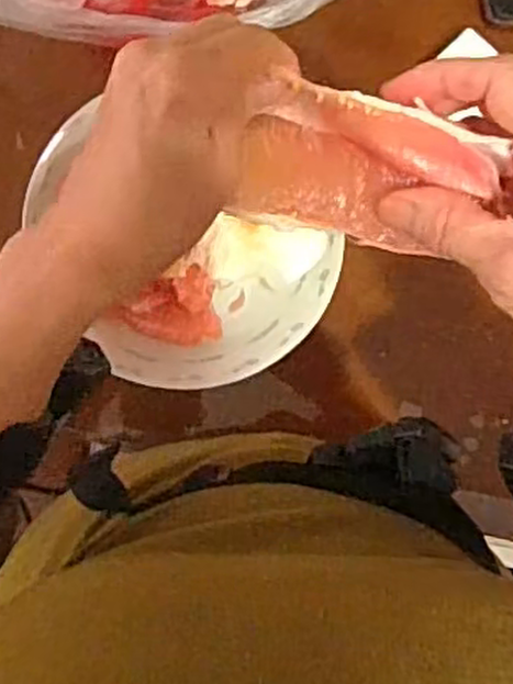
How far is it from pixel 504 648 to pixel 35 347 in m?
0.172

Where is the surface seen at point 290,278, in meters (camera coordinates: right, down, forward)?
(0.020, -0.043, 0.515)

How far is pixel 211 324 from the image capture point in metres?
0.494

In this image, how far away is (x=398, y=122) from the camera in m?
0.285

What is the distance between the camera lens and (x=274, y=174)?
0.310 meters

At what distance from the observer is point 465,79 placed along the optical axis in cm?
27.3

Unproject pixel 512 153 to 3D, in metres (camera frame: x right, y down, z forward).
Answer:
(0.087, -0.067, 0.284)

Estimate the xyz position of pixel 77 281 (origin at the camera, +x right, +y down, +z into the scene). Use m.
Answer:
(-0.062, -0.022, 0.271)

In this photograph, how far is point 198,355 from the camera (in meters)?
0.501

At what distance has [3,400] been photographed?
280 mm

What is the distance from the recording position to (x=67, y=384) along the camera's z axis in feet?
1.164

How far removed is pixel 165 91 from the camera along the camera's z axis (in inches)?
10.20

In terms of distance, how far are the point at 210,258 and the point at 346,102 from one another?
0.680 feet

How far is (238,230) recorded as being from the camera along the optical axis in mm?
476
